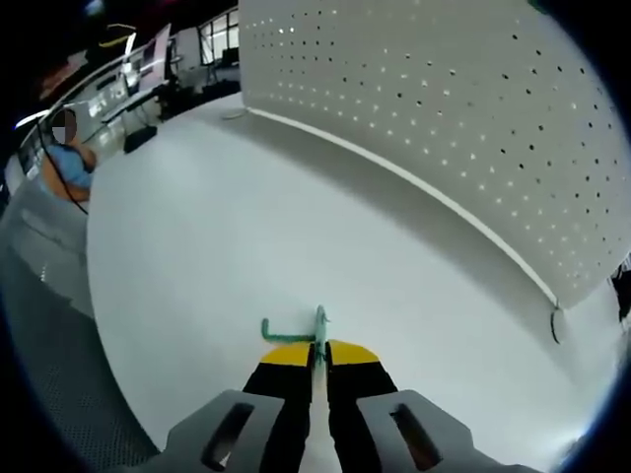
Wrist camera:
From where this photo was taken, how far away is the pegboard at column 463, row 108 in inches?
5.4
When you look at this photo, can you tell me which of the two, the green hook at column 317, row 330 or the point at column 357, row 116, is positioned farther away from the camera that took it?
point at column 357, row 116
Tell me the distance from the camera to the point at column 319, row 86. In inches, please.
9.2
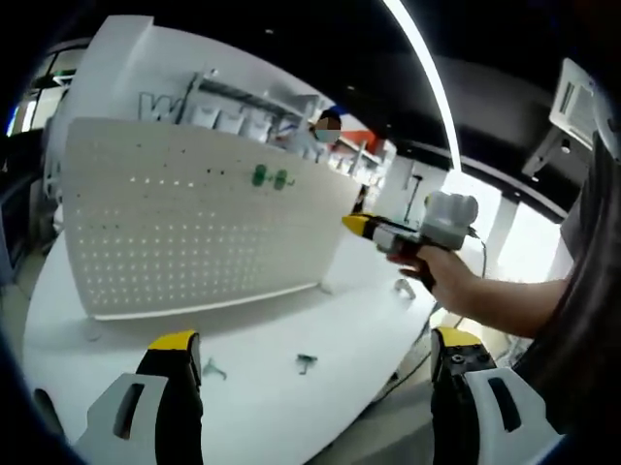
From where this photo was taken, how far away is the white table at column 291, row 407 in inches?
10.3
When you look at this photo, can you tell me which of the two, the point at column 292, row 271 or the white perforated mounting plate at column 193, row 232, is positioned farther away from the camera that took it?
point at column 292, row 271
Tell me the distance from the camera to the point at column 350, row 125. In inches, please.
151.1
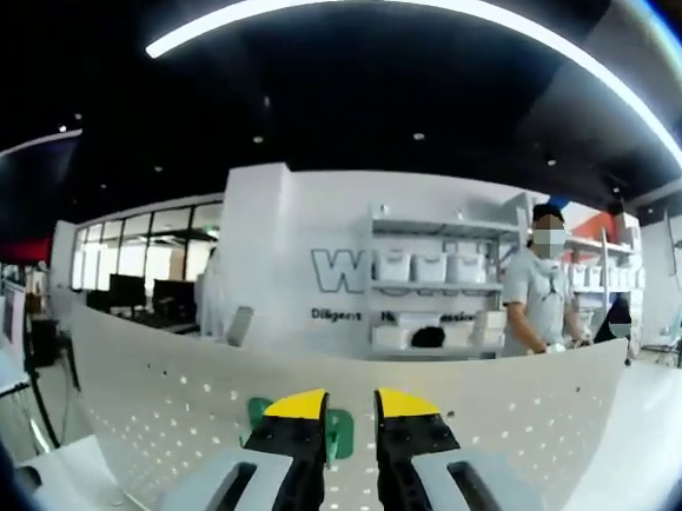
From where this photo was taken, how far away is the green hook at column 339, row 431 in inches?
5.5
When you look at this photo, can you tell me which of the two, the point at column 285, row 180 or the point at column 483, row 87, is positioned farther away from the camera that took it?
point at column 285, row 180
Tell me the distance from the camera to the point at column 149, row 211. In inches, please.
138.5
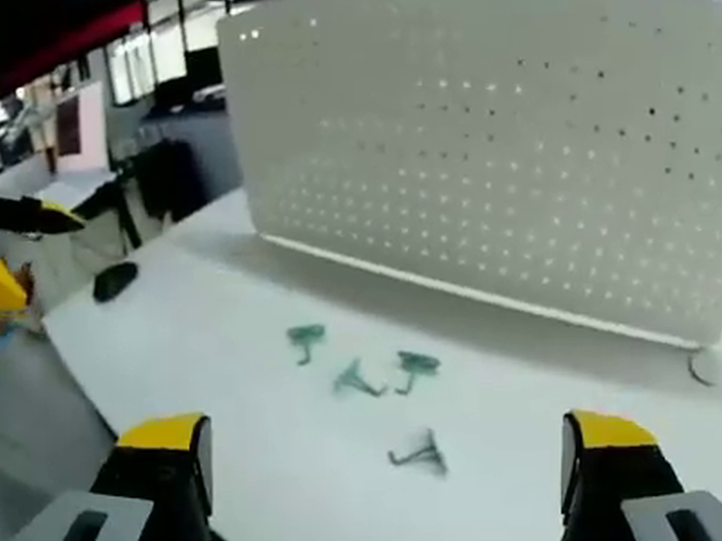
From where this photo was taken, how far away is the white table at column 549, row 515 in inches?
8.9
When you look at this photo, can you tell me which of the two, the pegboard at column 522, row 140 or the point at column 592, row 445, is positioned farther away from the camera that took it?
pegboard at column 522, row 140
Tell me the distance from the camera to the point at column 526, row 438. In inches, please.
11.5
